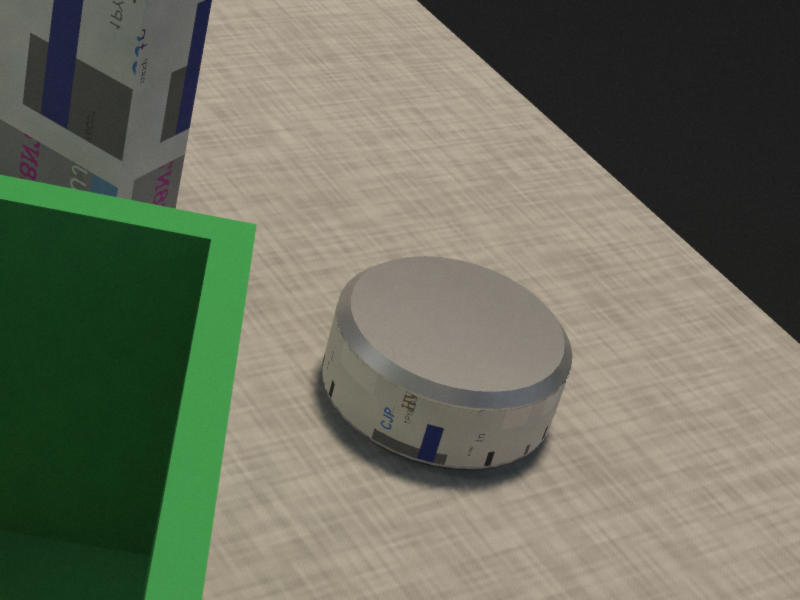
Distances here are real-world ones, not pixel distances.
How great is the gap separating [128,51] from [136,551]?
16.1cm

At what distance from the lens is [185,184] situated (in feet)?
2.233

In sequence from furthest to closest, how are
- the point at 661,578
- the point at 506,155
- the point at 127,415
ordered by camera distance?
the point at 506,155, the point at 661,578, the point at 127,415

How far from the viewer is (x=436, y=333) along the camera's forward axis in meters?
0.575

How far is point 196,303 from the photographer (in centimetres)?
45.0

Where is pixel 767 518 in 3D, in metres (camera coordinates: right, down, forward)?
(0.130, 0.077, 0.590)

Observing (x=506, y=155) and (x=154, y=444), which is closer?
(x=154, y=444)

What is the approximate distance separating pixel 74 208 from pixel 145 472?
90 mm

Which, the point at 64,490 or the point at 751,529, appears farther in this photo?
the point at 751,529

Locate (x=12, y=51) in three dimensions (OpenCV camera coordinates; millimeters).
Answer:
(-132, -85, 569)

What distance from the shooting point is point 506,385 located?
56.0cm

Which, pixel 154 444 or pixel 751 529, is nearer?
pixel 154 444

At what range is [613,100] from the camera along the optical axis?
2.450m

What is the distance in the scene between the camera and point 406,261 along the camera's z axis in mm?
607

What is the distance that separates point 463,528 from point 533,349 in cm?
7.0

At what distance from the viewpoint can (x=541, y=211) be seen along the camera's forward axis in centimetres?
72.7

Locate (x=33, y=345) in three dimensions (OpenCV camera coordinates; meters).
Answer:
(-0.101, 0.013, 0.459)

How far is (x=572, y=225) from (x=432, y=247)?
0.074 meters

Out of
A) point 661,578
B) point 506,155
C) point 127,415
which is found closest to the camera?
point 127,415

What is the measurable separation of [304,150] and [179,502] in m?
0.383

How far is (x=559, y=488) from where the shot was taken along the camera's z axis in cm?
57.8

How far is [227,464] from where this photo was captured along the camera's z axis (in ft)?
1.803
